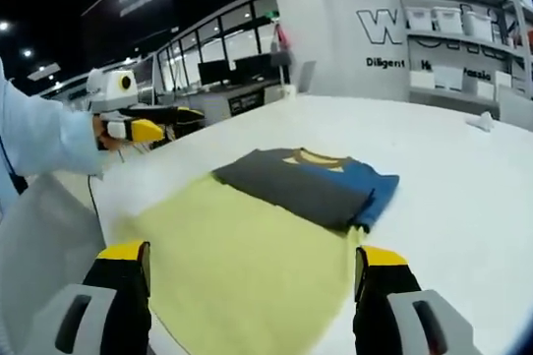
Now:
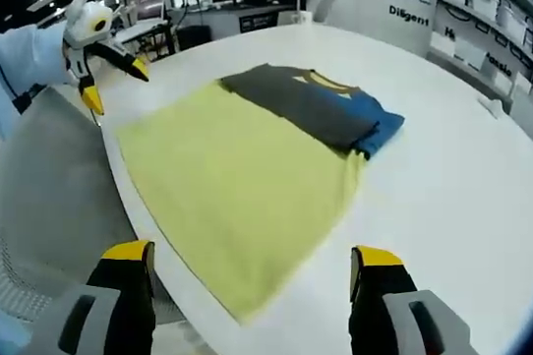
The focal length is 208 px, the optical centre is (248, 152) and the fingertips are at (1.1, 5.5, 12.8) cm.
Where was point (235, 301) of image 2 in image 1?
out of view
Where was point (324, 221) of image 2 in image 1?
[329, 304]
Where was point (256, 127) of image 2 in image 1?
[250, 220]
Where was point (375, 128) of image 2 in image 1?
[371, 197]
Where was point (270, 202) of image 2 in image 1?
[272, 294]
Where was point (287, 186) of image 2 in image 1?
[288, 277]
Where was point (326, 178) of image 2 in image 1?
[328, 262]
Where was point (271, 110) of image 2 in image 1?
[265, 199]
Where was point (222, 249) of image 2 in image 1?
[229, 344]
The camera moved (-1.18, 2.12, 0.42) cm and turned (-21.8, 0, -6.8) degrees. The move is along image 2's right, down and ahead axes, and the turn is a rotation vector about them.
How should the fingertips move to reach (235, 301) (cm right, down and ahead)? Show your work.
In image 1: out of view, so can't triangulate
Depth: about 14.7 cm
Right of the camera: about -1.2 cm
Down from the camera: about 13.0 cm
From the fingertips = (right, down, depth) - fingertips = (-1.2, 13.0, 14.7) - (1.1, 5.5, 12.8) = (-2.3, 7.5, 1.9) cm
Between the fingers? no
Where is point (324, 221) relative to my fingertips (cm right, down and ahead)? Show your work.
In image 1: (329, 304)
Lens distortion: too large to triangulate
Depth: about 19.8 cm
Right of the camera: about 7.8 cm
Down from the camera: about 7.2 cm
From the fingertips = (right, down, depth) - fingertips = (7.8, 7.2, 19.8) - (1.1, 5.5, 12.8) = (6.7, 1.7, 7.0) cm
Between the fingers? no
